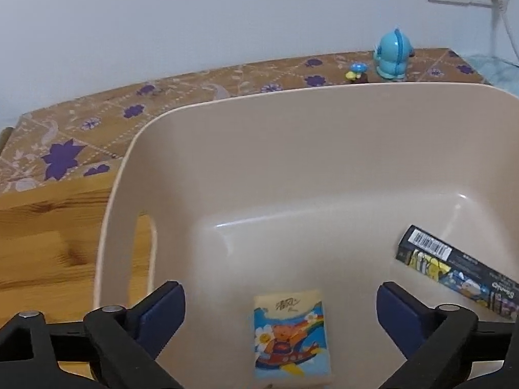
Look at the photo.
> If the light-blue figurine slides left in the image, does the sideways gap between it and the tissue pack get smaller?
yes
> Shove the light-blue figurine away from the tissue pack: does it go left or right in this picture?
right
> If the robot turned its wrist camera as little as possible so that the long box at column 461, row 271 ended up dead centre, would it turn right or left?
right
